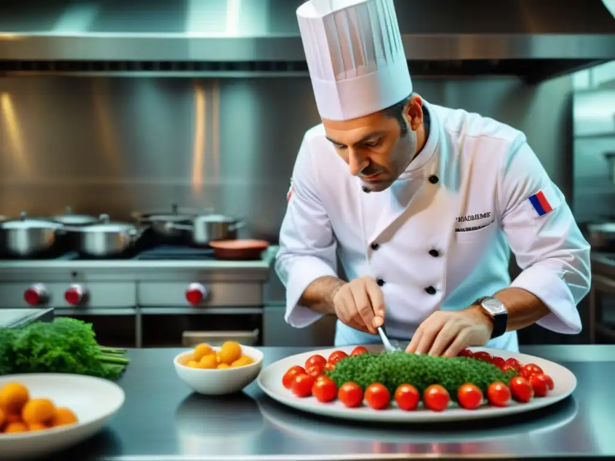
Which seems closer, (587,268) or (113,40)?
(587,268)

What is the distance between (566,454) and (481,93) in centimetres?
296

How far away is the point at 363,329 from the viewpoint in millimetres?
1823

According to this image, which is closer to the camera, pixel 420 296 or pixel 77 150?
pixel 420 296

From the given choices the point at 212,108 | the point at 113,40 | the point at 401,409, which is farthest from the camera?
the point at 212,108

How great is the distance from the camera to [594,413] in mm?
1367

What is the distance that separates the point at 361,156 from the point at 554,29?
2.12 meters

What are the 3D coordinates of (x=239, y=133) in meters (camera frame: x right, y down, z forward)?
(-0.36, -0.52, 3.89)

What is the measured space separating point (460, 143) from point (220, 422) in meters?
1.10

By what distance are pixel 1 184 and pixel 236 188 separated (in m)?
1.26

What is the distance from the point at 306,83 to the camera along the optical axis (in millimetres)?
3871

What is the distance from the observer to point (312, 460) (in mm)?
1156

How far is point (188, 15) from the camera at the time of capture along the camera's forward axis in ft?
11.8

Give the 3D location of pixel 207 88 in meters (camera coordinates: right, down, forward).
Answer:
(-0.53, -0.75, 3.88)

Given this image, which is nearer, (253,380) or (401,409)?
(401,409)

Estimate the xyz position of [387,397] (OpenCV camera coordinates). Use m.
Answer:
(0.14, 0.30, 1.33)

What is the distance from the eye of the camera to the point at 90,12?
3588mm

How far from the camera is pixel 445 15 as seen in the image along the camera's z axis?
137 inches

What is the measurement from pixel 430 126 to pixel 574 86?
220 centimetres

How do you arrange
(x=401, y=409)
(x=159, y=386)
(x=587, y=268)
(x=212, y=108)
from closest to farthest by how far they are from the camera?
(x=401, y=409) → (x=159, y=386) → (x=587, y=268) → (x=212, y=108)

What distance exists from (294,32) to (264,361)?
208 centimetres

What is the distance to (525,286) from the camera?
179 centimetres

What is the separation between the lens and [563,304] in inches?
70.1
